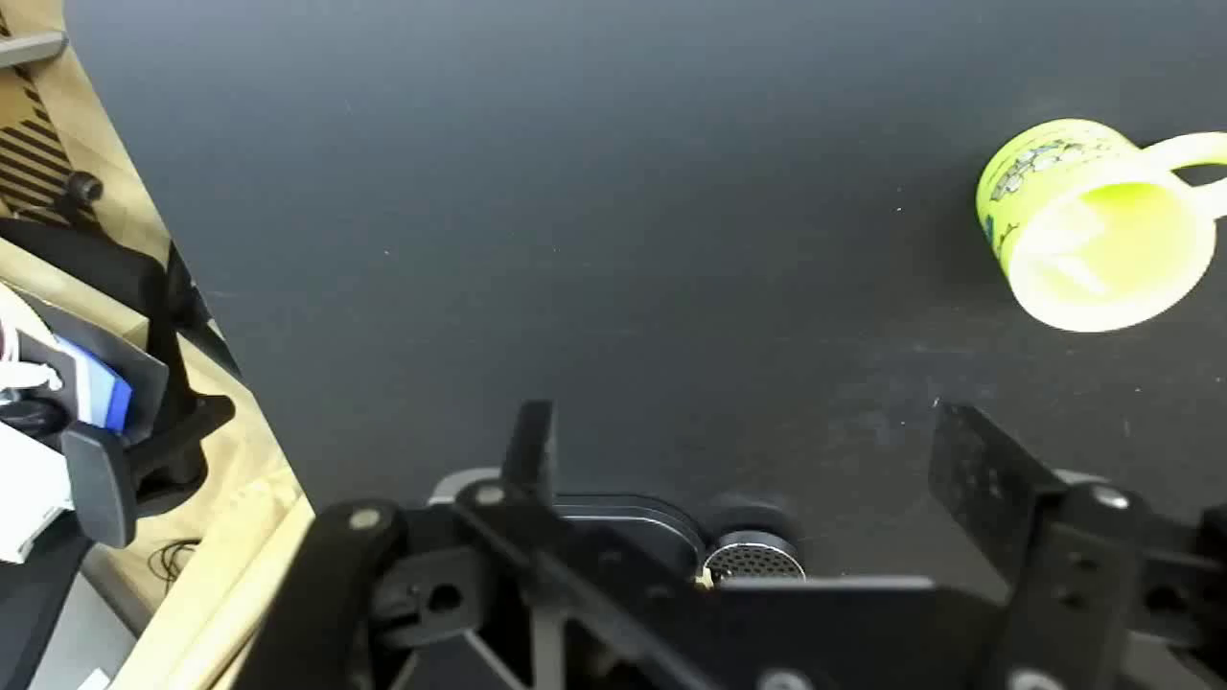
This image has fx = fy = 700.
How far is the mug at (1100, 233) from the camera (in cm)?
38.5
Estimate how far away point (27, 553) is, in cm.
106.6
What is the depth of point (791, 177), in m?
0.452
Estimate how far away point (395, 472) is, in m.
0.698
